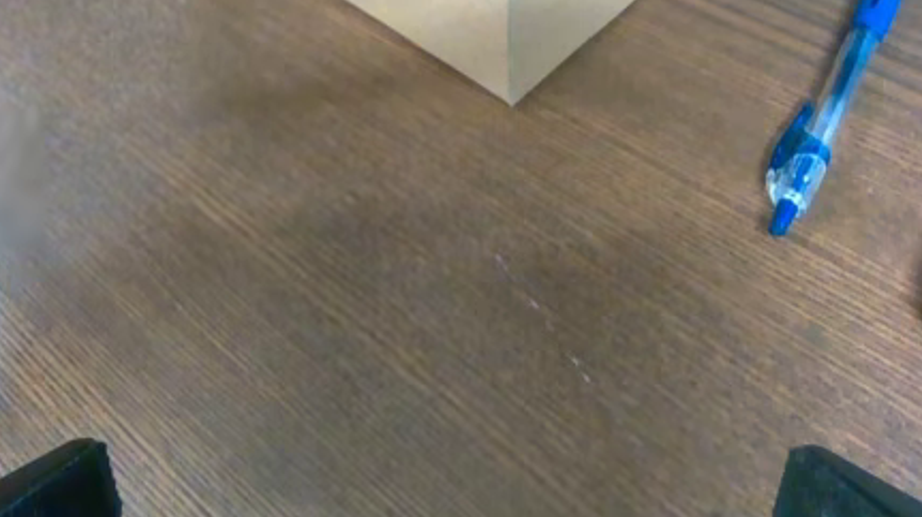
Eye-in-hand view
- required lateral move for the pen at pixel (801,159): right
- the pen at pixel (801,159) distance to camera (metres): 0.21
